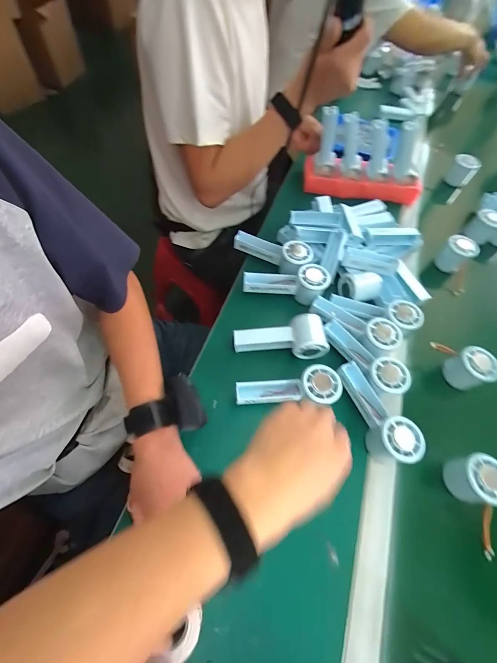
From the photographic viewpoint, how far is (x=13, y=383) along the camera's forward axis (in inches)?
10.89

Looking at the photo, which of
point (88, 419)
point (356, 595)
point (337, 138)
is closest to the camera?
point (356, 595)

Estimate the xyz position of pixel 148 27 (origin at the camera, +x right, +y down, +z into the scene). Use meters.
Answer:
(-0.153, -0.464, 0.443)

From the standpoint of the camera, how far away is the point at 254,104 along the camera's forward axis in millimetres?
608

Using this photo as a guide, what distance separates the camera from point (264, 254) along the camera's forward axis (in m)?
0.576

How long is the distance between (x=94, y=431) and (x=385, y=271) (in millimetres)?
565

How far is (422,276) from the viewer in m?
0.705

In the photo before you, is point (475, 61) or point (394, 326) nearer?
point (394, 326)

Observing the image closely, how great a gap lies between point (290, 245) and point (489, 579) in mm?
712

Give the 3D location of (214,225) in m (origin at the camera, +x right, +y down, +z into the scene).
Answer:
(-0.087, -0.271, 0.745)

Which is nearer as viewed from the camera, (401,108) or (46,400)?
(46,400)

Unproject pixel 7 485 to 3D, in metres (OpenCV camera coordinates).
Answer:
(-0.272, 0.174, 0.328)

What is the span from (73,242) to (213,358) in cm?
27.5

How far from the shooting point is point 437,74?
1128 millimetres

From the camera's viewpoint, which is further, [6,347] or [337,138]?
[337,138]

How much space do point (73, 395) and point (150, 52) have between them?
0.546 metres

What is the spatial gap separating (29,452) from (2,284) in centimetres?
23.2

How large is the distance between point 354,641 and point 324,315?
0.416 m

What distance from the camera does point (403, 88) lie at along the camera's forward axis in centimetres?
106.5

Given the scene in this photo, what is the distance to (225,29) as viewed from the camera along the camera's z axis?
1.443 ft

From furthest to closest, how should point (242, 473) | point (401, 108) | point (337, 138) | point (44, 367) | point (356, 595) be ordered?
1. point (401, 108)
2. point (337, 138)
3. point (356, 595)
4. point (44, 367)
5. point (242, 473)

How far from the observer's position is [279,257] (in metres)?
0.566

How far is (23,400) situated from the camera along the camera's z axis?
0.975 feet
